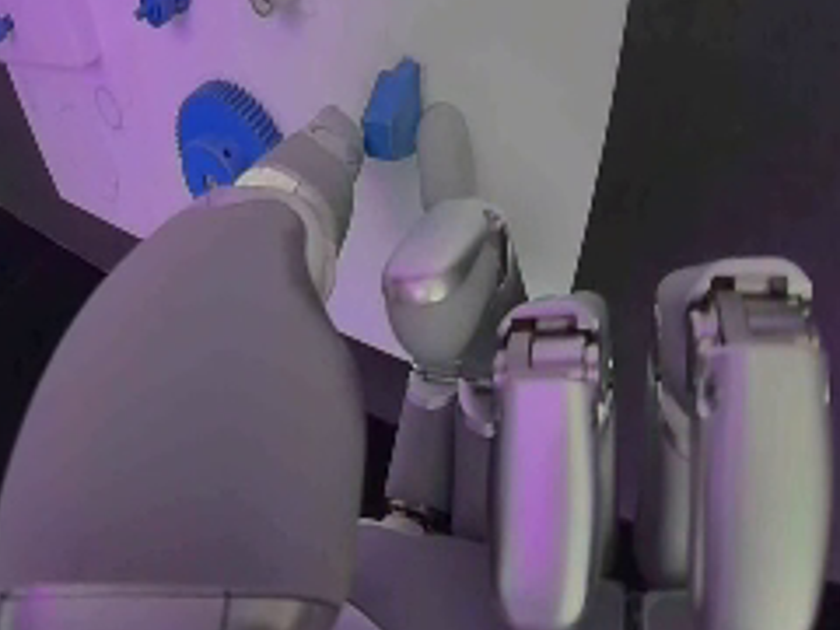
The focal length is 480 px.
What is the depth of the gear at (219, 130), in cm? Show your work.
Physical span ≈ 4.2 cm
Edges: (179, 163), (256, 102)
Apparent span = √((256 − 179)² + (163 − 102)²) = 98 px
Distance = focal length × physical span / apparent span = 480 × 4.2 / 98 = 20.6 cm
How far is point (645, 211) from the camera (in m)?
0.153
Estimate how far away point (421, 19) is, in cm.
14.4
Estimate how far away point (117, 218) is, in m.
0.323
